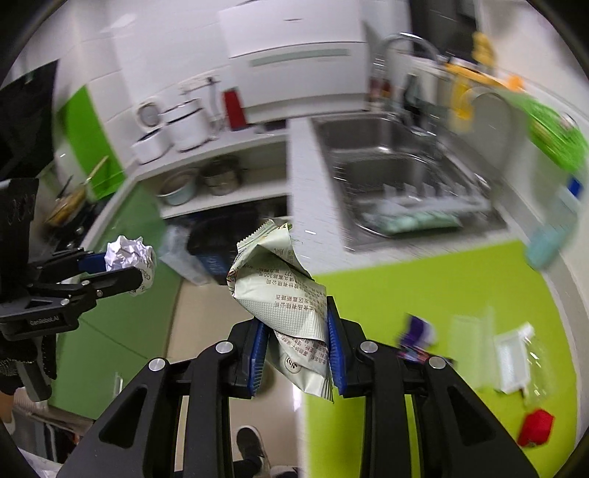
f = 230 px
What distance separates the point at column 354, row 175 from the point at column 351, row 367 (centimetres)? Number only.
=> 62.9
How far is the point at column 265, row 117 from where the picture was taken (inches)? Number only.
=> 34.8
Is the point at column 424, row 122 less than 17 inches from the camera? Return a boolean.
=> False
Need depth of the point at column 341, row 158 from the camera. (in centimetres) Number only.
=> 60.7
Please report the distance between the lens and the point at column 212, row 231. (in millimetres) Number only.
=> 1174
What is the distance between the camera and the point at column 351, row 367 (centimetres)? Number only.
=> 6.9
